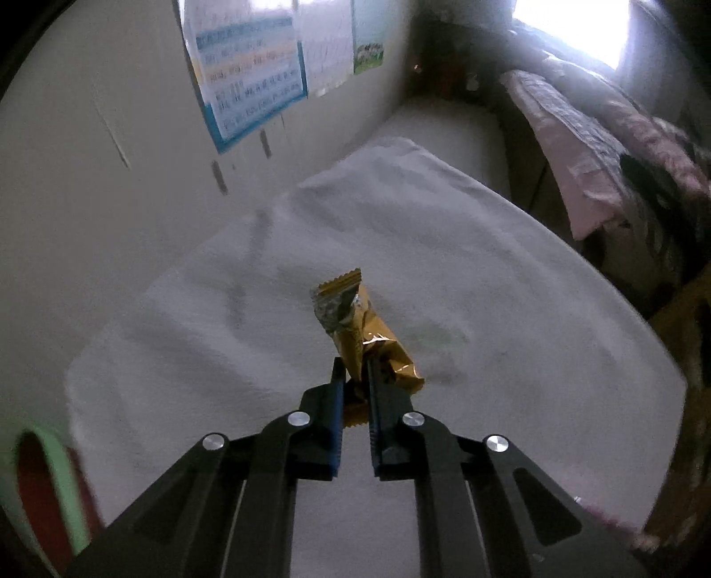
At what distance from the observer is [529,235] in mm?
242

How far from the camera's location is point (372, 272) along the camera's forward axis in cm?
22.1

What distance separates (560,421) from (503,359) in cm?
7.2

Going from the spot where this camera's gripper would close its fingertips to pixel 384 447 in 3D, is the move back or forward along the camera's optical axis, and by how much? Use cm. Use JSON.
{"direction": "back", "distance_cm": 6.2}

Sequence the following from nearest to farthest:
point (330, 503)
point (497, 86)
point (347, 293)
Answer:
point (347, 293) < point (330, 503) < point (497, 86)

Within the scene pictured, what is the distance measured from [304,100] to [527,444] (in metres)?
0.917

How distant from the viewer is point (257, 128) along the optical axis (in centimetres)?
54.4

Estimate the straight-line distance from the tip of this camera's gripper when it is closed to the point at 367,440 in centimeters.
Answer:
5.9

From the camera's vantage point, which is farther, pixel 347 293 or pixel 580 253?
pixel 580 253

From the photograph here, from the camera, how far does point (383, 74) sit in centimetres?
108.7

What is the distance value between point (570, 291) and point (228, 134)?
0.662 metres

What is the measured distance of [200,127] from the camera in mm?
394

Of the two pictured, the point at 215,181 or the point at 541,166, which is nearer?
the point at 215,181

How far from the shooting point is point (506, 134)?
1.165 metres

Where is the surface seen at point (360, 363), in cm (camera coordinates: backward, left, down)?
(-10.5, -0.2, 2.5)

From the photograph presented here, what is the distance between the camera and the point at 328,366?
7.15 inches

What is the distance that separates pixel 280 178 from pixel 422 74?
5.801 ft

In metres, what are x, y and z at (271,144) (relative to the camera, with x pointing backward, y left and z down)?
(-0.619, 0.225, -0.416)

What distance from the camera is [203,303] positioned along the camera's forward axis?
211 millimetres

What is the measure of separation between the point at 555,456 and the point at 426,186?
0.291 m

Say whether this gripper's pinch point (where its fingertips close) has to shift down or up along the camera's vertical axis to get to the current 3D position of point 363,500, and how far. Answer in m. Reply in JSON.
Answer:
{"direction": "down", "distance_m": 0.088}

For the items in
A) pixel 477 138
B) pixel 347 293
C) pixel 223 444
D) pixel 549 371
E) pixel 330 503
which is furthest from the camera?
pixel 477 138

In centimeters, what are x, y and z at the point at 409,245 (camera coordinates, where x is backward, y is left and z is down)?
(-23.5, -4.8, -4.9)

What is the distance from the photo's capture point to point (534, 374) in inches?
6.66

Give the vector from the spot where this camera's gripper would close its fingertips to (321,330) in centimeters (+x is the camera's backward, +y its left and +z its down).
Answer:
(-6.6, 2.4, -1.3)

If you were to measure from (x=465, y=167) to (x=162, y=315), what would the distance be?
4.135 ft

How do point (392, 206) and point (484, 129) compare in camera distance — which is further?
point (484, 129)
